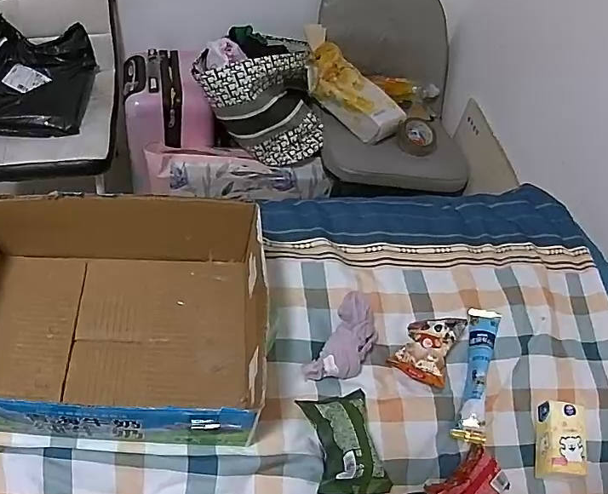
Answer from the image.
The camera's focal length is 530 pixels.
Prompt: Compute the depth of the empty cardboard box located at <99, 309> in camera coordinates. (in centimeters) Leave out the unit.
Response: 57.4

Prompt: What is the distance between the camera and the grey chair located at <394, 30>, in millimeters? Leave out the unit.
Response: 1398

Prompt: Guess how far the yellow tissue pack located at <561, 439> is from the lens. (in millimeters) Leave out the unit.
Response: 564

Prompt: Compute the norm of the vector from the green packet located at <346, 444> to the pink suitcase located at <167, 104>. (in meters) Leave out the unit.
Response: 1.017

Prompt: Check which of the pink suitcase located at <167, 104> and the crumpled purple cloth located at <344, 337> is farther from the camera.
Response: pink suitcase

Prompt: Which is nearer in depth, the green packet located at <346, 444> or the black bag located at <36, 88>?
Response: green packet

